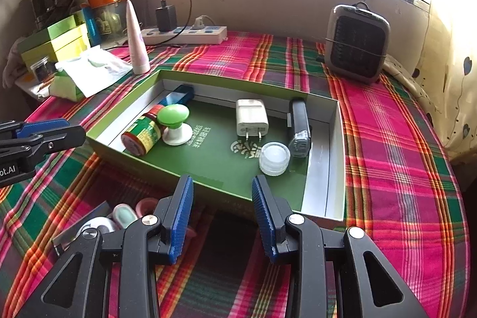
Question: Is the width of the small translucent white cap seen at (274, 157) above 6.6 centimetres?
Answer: No.

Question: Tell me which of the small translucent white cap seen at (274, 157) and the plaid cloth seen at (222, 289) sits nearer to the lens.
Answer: The plaid cloth is nearer the lens.

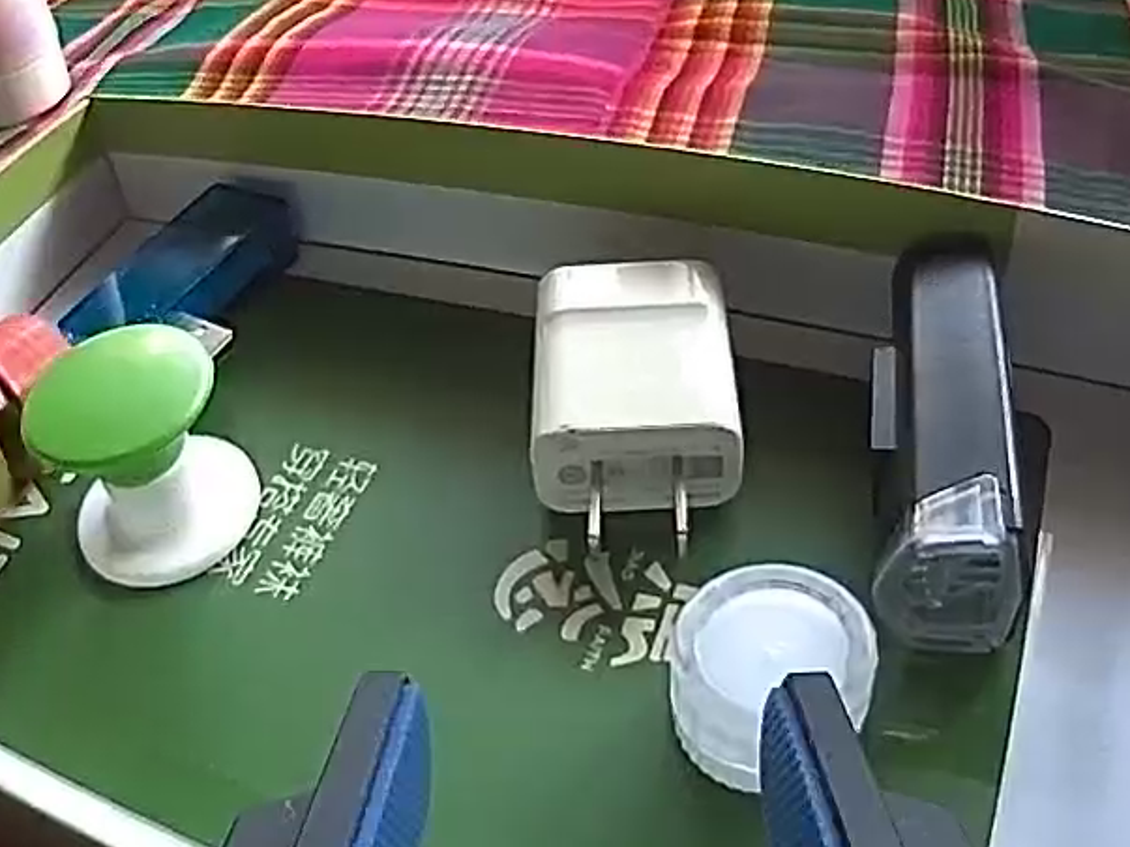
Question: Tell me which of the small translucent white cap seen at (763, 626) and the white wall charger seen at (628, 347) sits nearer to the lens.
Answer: The small translucent white cap is nearer the lens.

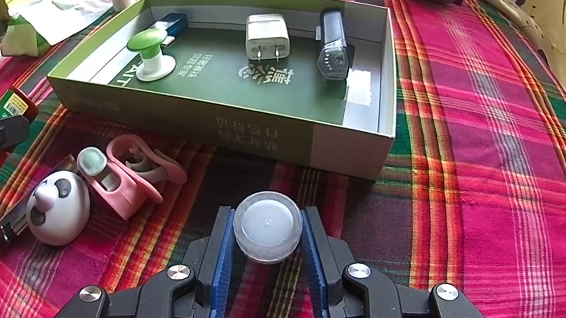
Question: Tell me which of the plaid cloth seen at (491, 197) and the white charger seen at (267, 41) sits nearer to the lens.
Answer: The plaid cloth is nearer the lens.

